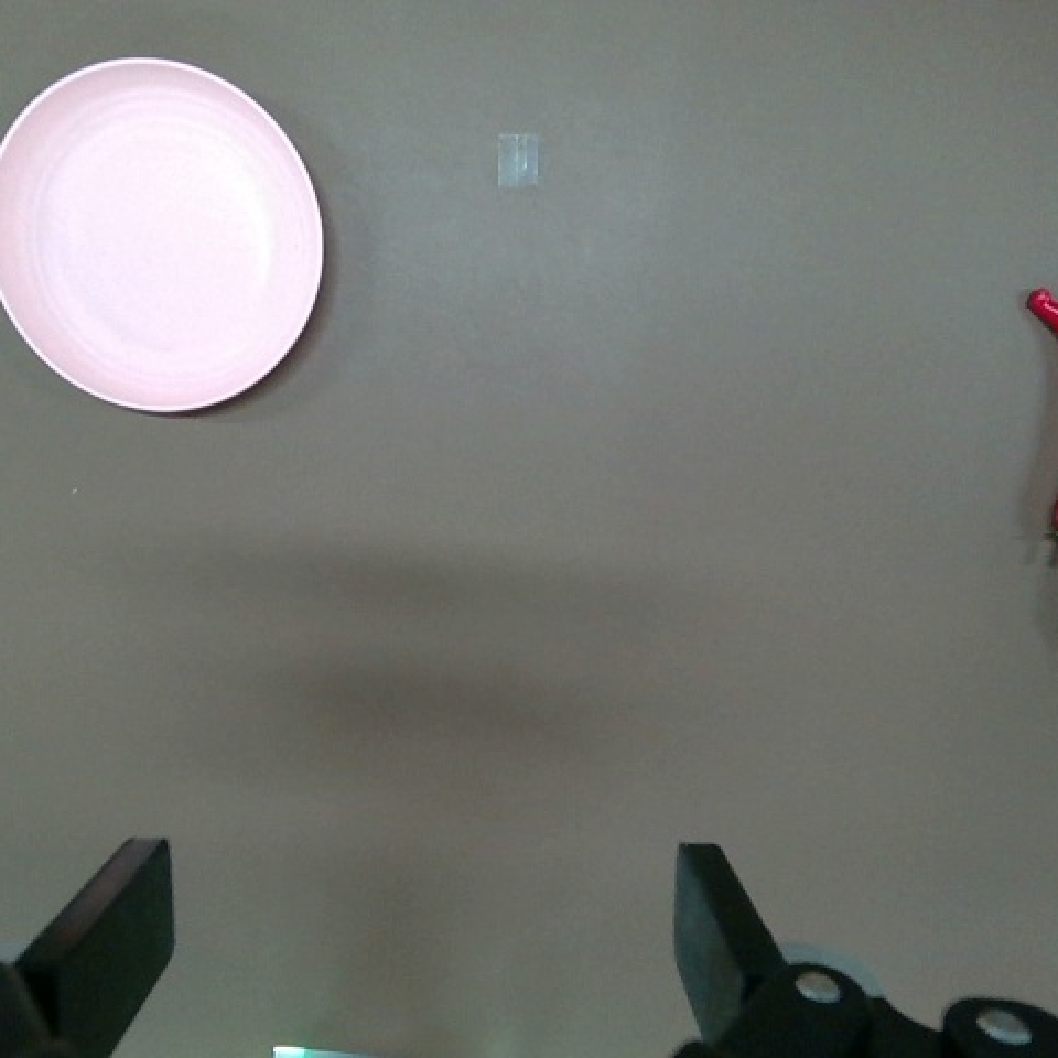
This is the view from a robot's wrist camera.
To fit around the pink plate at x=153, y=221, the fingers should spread 20cm.
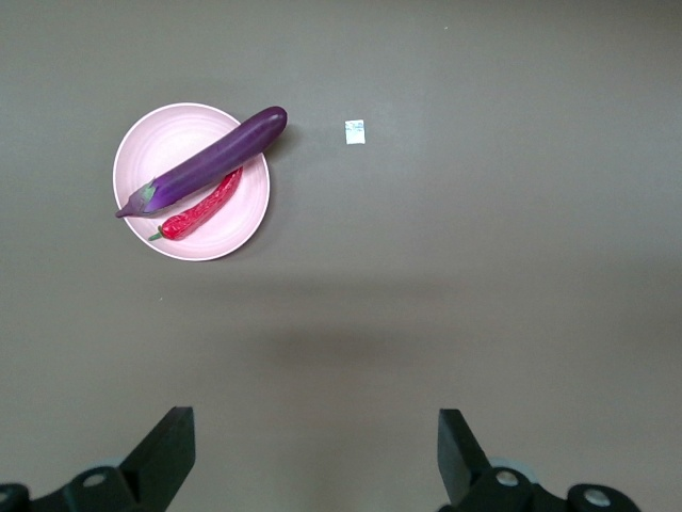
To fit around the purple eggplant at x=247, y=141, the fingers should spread 4cm.
